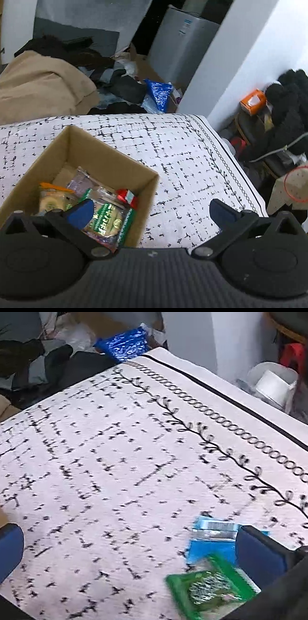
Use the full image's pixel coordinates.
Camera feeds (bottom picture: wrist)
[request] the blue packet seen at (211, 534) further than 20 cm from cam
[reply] yes
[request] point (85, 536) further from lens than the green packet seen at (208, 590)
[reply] yes
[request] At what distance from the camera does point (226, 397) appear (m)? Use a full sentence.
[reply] In this image, the depth of point (226, 397) is roughly 0.410 m.
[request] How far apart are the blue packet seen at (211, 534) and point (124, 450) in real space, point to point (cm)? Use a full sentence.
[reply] The distance separating the blue packet seen at (211, 534) and point (124, 450) is roughly 15.3 cm.
